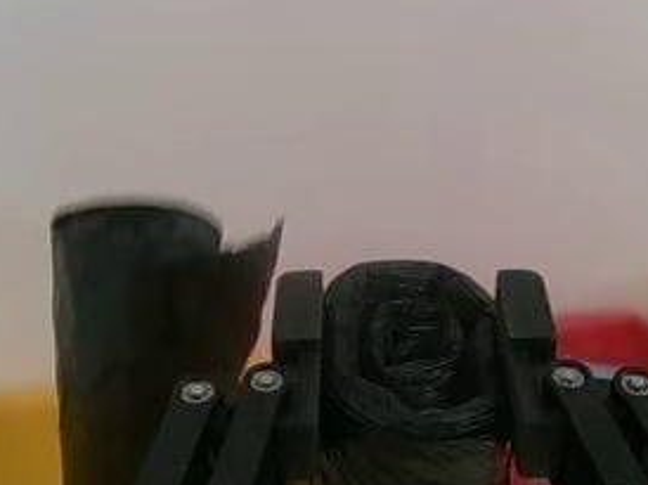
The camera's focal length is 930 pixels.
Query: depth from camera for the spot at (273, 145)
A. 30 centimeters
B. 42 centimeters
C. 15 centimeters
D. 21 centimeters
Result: B
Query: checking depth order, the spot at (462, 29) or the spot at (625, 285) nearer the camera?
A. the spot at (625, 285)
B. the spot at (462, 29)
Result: B
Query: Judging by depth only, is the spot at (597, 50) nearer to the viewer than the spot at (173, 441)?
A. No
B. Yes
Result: A
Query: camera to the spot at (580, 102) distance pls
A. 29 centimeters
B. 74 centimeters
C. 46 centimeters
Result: C
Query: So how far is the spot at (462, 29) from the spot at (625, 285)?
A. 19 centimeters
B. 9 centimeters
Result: A
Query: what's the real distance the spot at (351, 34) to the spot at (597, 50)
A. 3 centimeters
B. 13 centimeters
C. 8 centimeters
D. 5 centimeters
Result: B
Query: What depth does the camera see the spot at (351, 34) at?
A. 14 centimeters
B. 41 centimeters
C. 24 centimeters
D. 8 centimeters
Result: B
